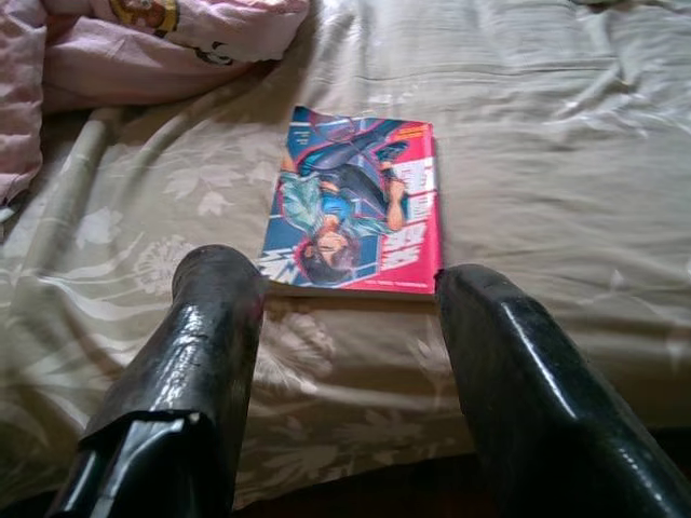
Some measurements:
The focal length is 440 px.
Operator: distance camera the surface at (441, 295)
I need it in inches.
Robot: 4.2 inches
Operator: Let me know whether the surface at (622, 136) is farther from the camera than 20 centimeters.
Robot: yes
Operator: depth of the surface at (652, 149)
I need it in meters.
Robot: 0.445 meters
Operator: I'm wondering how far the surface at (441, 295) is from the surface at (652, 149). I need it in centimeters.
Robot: 46.8 centimeters
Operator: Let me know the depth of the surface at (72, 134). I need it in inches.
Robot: 17.4 inches
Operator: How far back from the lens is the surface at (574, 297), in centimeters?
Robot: 35.2 centimeters
